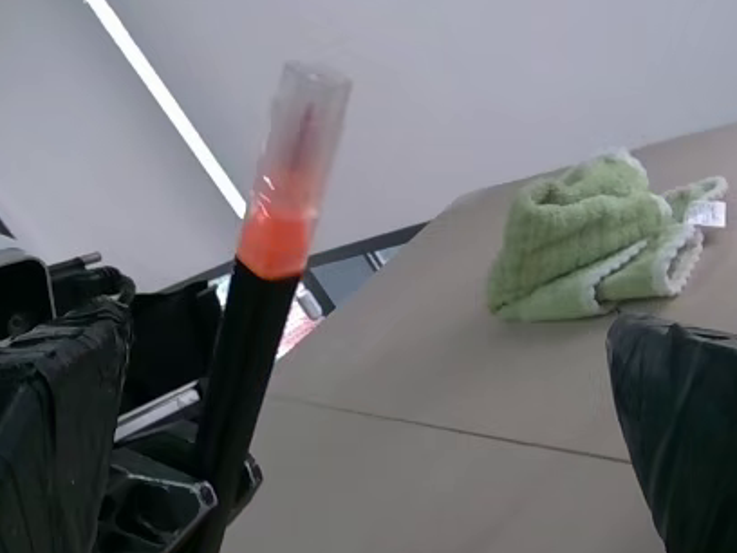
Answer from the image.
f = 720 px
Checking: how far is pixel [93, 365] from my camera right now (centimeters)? Approximately 8.4 cm.
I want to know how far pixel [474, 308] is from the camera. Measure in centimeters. 60.1 cm from the camera.
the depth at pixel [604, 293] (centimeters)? That's 45.4 cm.
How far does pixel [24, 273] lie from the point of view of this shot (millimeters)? 189 mm.
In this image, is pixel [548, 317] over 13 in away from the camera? Yes.
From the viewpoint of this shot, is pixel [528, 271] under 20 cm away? No.
